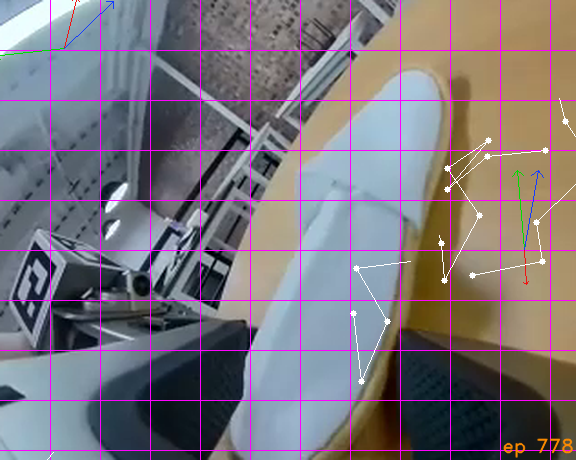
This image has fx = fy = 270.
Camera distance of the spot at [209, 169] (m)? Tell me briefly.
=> Roughly 3.51 meters from the viewpoint.
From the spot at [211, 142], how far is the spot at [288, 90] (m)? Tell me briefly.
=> About 1.95 meters.
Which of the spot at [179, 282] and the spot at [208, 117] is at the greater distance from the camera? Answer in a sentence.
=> The farther one is the spot at [208, 117].
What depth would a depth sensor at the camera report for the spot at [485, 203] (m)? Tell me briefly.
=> Maybe 0.12 meters.
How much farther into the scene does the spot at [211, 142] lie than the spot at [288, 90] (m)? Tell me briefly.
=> 1.45 meters.
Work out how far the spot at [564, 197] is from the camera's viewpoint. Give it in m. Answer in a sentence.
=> I'd estimate 0.08 meters.
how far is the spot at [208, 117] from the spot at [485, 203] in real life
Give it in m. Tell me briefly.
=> approx 4.38 meters
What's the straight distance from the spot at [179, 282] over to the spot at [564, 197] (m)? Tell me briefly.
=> Roughly 1.69 meters in a straight line.
